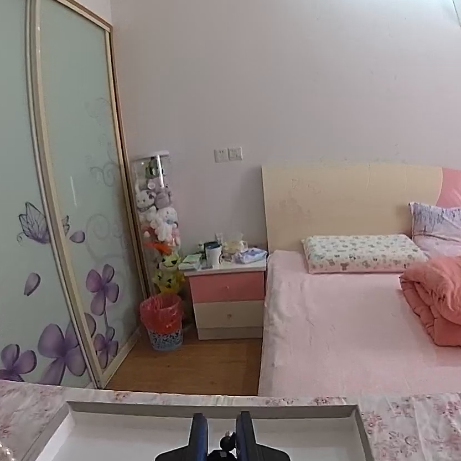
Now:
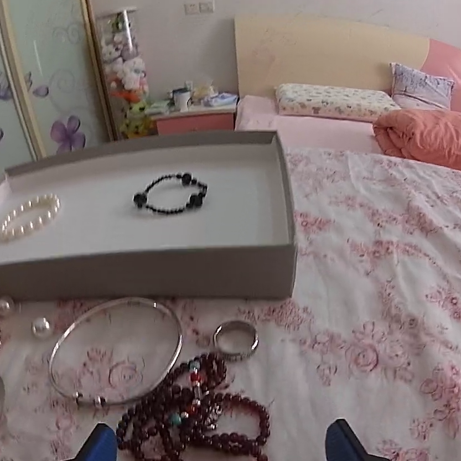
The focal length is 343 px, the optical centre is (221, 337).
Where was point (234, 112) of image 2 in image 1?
[264, 270]
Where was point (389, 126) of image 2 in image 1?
[416, 281]
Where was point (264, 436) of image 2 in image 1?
out of view
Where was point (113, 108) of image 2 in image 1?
[145, 258]
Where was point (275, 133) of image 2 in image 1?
[356, 407]
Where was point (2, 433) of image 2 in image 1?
out of view
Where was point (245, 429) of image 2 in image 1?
out of view
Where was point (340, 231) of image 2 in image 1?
out of view
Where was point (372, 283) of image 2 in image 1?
out of view
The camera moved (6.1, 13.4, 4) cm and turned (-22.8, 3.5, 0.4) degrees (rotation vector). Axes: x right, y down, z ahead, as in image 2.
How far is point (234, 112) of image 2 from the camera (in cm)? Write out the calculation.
Match in image 1: (264, 270)
Lens distortion: too large to triangulate
Depth: about 154.2 cm
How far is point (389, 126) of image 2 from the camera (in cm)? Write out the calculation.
Match in image 1: (416, 281)
Lens distortion: too large to triangulate
Depth: about 104.3 cm
